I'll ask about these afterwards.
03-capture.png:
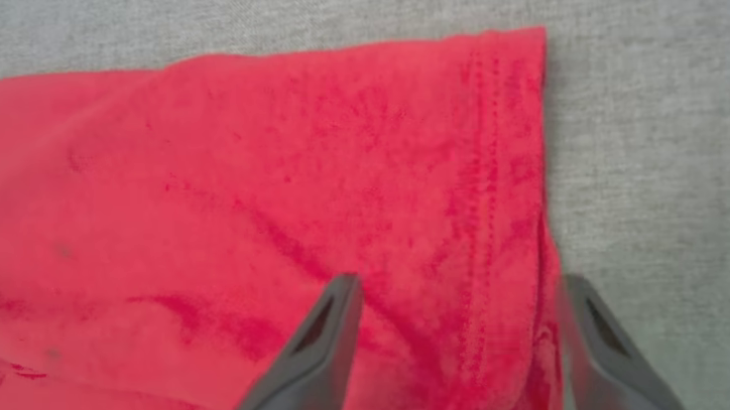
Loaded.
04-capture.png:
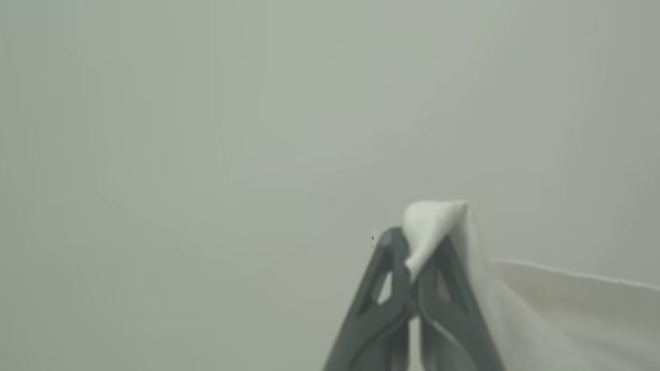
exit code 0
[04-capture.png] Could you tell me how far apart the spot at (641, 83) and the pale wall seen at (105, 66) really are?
about 21in
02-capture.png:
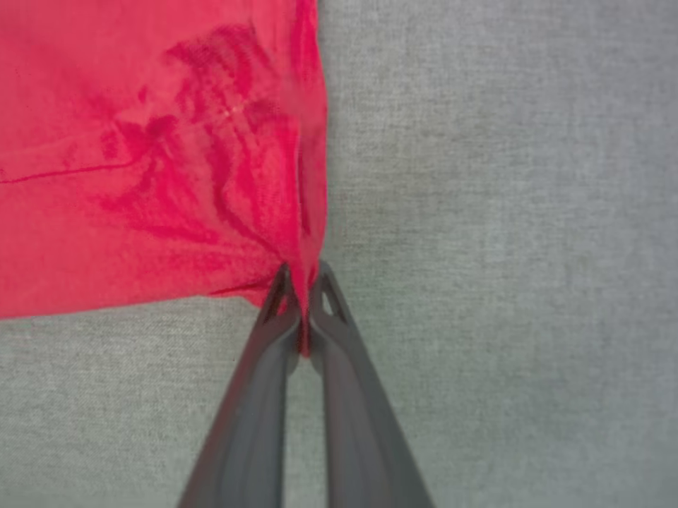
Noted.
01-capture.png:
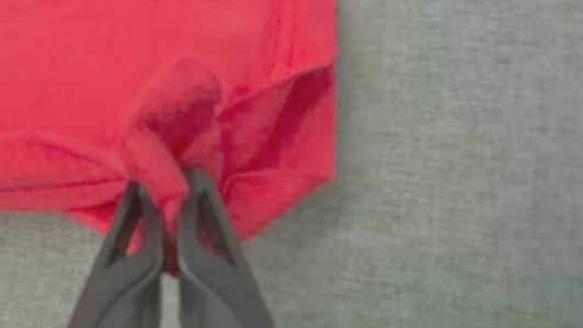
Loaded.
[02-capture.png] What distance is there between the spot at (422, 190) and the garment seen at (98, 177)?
about 5in
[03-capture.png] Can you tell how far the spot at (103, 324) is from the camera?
about 7in
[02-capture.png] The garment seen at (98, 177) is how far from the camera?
about 4in
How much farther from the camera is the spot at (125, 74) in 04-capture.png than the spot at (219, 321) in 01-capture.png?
16in
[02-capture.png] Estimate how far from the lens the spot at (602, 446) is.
about 6in
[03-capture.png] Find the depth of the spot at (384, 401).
about 5in
